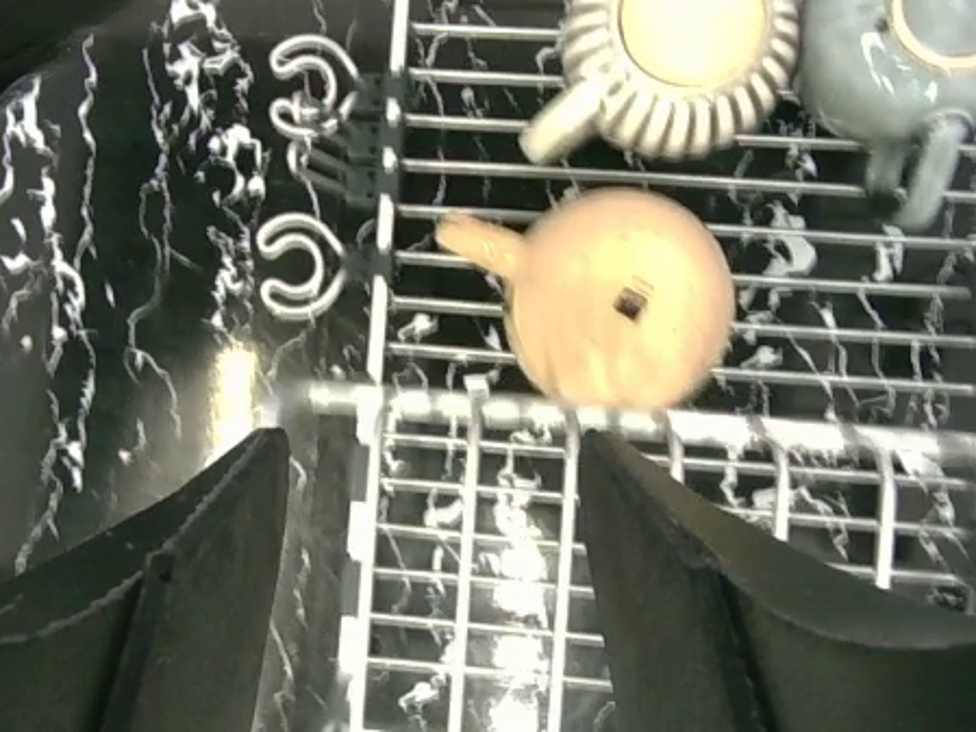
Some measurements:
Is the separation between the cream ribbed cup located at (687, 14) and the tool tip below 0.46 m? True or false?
true

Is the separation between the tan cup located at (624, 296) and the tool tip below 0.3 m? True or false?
true

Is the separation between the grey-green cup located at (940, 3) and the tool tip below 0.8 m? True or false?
true

